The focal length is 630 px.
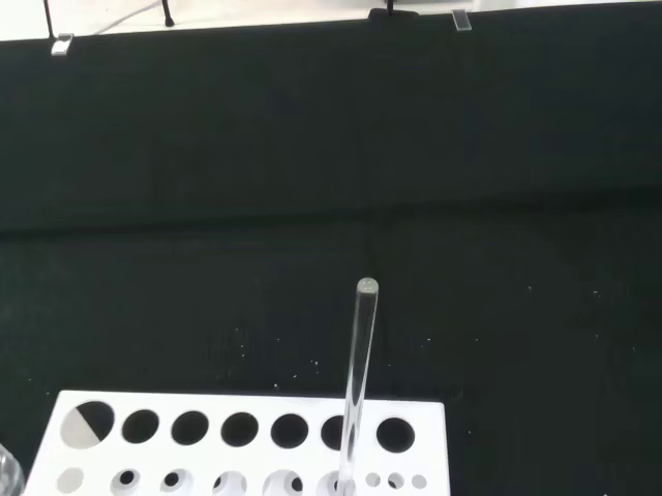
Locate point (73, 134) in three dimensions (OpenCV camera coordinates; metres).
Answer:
(-0.274, -0.121, 0.672)

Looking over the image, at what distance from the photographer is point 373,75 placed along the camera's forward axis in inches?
28.93

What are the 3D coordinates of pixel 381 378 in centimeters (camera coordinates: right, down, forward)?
(3.6, 9.8, 47.8)

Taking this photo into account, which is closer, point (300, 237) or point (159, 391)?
point (159, 391)

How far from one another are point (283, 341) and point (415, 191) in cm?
20.6

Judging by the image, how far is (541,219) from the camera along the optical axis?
0.582 m

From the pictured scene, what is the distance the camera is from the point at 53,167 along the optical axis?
0.638 m

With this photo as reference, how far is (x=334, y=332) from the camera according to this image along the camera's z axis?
50.6 centimetres

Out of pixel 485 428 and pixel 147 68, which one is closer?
pixel 485 428

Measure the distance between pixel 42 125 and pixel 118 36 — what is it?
18.1 cm

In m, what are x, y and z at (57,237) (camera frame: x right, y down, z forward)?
(-0.251, -0.011, 0.578)

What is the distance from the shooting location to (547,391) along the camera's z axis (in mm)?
470

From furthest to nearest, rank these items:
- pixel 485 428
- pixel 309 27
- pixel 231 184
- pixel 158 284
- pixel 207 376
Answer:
1. pixel 309 27
2. pixel 231 184
3. pixel 158 284
4. pixel 207 376
5. pixel 485 428

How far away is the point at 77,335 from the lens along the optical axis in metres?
0.508

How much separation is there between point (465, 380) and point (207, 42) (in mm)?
536

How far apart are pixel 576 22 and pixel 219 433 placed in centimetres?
70.0

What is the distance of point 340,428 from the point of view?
0.364 m

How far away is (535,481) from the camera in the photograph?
16.81 inches

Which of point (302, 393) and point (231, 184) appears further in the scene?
point (231, 184)

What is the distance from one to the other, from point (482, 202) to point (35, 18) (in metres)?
2.185

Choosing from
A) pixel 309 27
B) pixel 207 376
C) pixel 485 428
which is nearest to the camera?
pixel 485 428

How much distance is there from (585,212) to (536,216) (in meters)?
0.047

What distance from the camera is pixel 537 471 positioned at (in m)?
0.431
